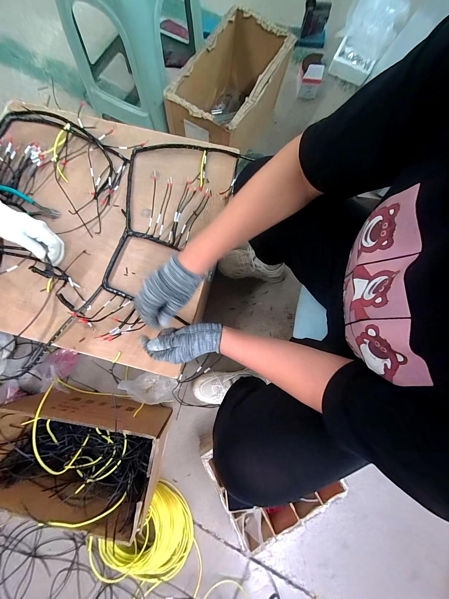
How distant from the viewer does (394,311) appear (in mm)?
227

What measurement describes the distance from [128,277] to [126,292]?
3.7cm

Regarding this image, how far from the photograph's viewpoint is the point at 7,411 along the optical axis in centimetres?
51.4

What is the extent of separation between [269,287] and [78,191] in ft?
2.15

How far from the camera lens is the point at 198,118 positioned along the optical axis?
2.284 ft

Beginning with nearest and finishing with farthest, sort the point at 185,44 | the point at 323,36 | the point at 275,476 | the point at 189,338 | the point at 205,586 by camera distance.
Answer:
1. the point at 275,476
2. the point at 189,338
3. the point at 205,586
4. the point at 185,44
5. the point at 323,36

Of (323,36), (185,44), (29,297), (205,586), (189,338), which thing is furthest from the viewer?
(323,36)

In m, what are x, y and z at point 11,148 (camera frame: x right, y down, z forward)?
(-0.520, -0.366, 0.530)

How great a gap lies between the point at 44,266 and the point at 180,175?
1.286ft

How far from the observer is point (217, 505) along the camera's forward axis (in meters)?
0.71

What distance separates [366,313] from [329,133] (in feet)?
0.76

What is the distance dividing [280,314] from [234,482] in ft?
1.93

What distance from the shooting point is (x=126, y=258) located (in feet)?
1.74

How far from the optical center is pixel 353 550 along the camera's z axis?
69.4 centimetres

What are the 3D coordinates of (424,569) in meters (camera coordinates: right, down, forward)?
(0.564, 0.767, 0.684)

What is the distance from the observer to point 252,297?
841mm

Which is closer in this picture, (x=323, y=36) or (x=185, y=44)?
(x=185, y=44)

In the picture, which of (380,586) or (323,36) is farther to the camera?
(323,36)

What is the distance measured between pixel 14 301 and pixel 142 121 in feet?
2.39

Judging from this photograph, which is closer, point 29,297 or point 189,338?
point 189,338

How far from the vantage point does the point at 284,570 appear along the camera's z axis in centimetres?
67.8

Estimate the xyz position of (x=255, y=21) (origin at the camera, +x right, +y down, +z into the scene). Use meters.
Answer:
(0.104, -0.963, 0.803)

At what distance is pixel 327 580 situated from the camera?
677mm
